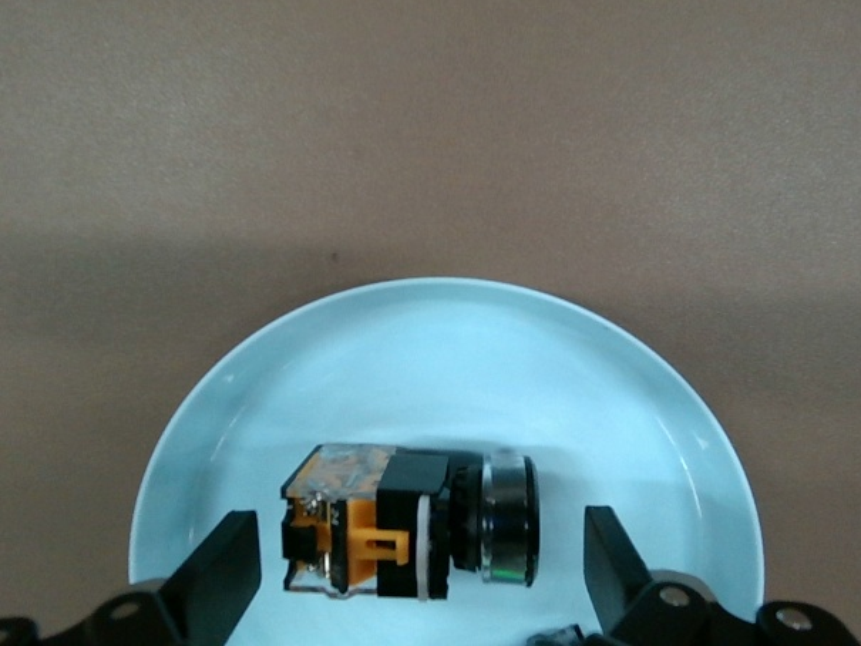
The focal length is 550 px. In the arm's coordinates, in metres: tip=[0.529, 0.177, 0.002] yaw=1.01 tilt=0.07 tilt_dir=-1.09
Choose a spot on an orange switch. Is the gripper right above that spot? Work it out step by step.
Orange switch: at (406, 521)
Where the gripper would land: (425, 519)
Gap right in the image ≈ -0.002 m
Gap up in the image ≈ 0.013 m
Image right, in the arm's axes = (cos(yaw), sin(yaw)) = (cos(1.01), sin(1.01)) = (0.532, 0.847)
Image up, in the arm's axes = (-sin(yaw), cos(yaw)) = (-0.847, 0.532)
Move = gap right × image right + gap up × image up = -0.002 × (0.532, 0.847) + 0.013 × (-0.847, 0.532) = (-0.012, 0.005) m
Goal = tip + move = (0.529, 0.177) + (-0.012, 0.005) = (0.517, 0.182) m
Length of the move = √((-0.012)² + 0.005²) = 0.013 m
Lined up (within 0.02 m)? 0.013 < 0.02, so yes
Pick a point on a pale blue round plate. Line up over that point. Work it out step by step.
Pale blue round plate: at (443, 347)
Where the gripper would land: (425, 519)
Gap right in the image ≈ 0.006 m
Gap up in the image ≈ 0.050 m
Image right, in the arm's axes = (cos(yaw), sin(yaw)) = (cos(1.01), sin(1.01)) = (0.532, 0.847)
Image up, in the arm's axes = (-sin(yaw), cos(yaw)) = (-0.847, 0.532)
Move = gap right × image right + gap up × image up = 0.006 × (0.532, 0.847) + 0.050 × (-0.847, 0.532) = (-0.039, 0.032) m
Goal = tip + move = (0.529, 0.177) + (-0.039, 0.032) = (0.490, 0.209) m
Length of the move = √((-0.039)² + 0.032²) = 0.050 m
Lined up before moving (within 0.02 m)? 0.050 ≥ 0.02, so no
